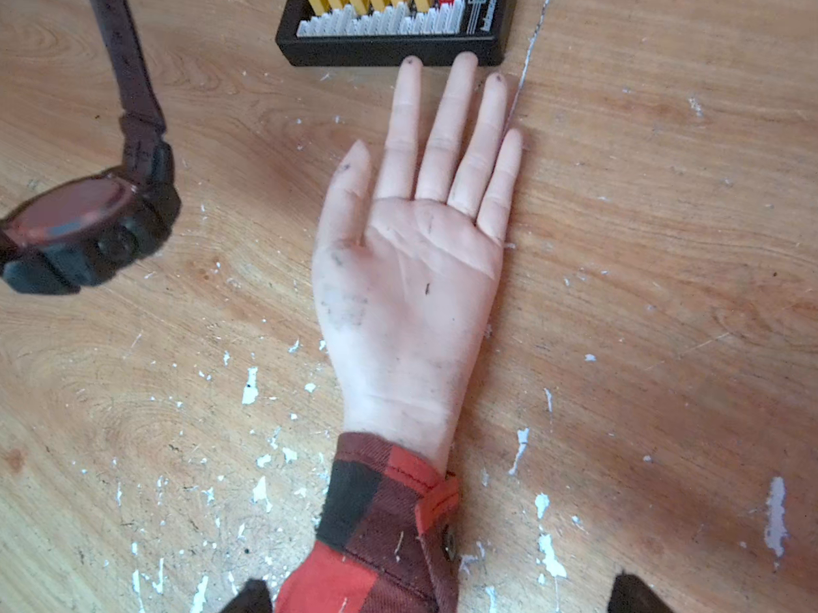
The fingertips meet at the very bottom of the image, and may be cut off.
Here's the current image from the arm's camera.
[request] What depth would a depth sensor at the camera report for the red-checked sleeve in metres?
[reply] 0.153 meters
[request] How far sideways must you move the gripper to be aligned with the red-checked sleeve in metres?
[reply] left by 0.028 meters
